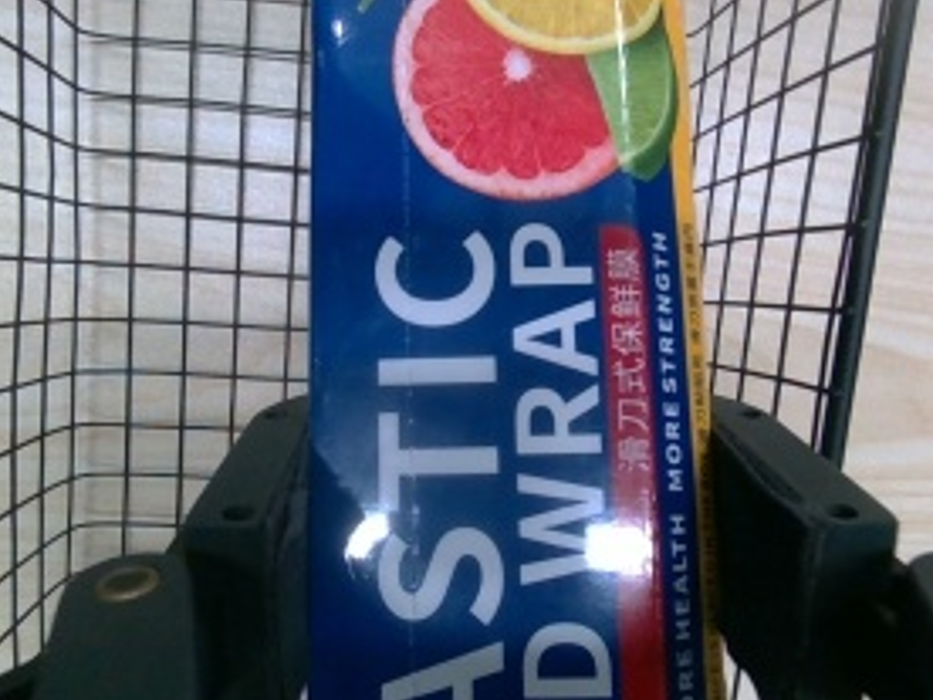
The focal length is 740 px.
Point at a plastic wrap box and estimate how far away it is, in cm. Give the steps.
Location: (501, 417)
Endpoints: (312, 402), (708, 402)
Apparent span = 708 - 312 = 396 px
Real span: about 4.0 cm
Distance from the camera = focal length * real span / apparent span = 740 * 4.0 / 396 = 7.5 cm
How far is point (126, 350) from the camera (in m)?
0.18
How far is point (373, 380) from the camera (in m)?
0.07
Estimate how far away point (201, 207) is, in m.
0.18
